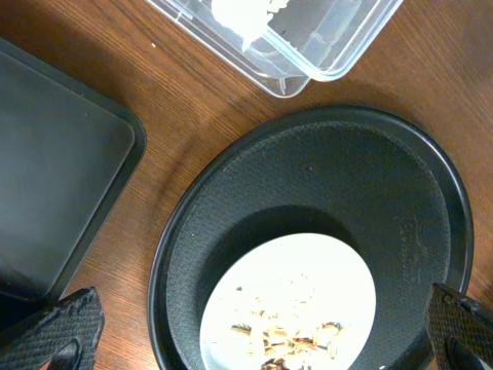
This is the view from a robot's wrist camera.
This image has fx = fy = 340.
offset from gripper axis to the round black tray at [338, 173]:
0.072 meters to the right, 0.065 meters down
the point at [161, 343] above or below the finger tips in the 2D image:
below
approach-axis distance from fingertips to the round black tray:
0.238 meters
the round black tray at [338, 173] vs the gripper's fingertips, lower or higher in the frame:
higher
